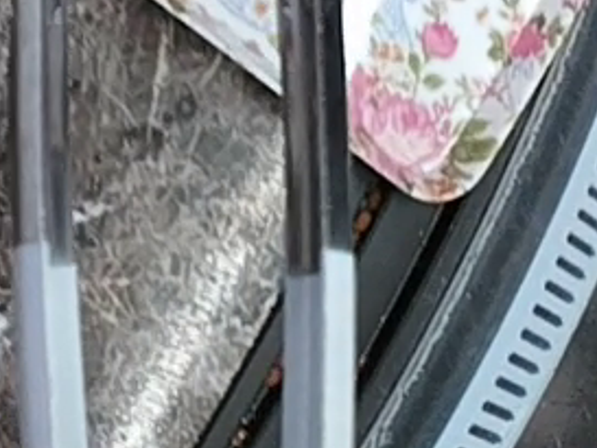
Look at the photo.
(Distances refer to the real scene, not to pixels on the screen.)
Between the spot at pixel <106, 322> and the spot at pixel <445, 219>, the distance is 13.4 centimetres.
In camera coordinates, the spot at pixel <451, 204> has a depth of 29.1 centimetres.
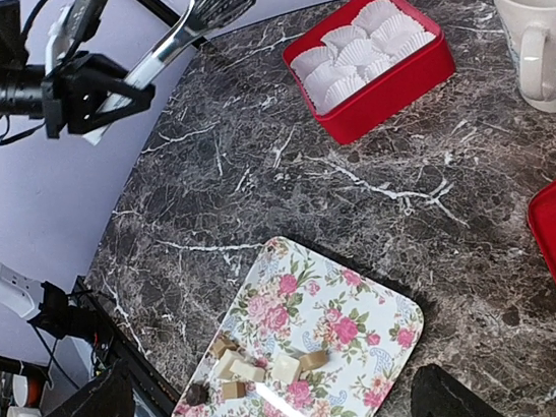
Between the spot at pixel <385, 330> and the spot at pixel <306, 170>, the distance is 22.6 centimetres.
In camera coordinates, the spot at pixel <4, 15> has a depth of 22.3 centimetres.
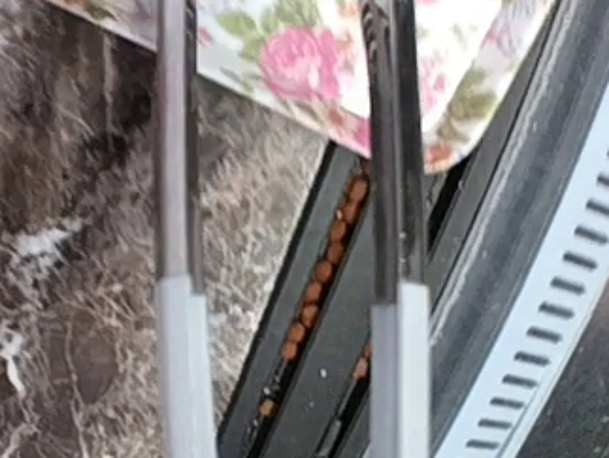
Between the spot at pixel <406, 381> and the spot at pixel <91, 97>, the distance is 16.1 centimetres.
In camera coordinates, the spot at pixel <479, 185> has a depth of 22.4 centimetres.
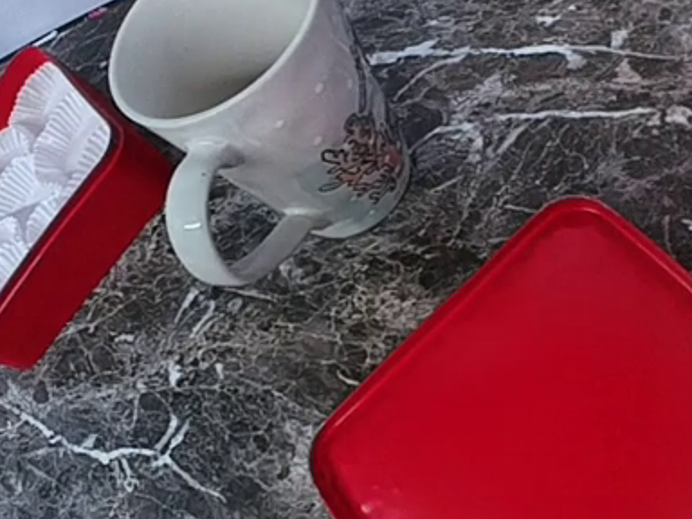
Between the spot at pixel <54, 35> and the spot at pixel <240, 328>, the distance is 40.6 centimetres.
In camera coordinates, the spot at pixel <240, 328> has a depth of 32.9 centimetres.
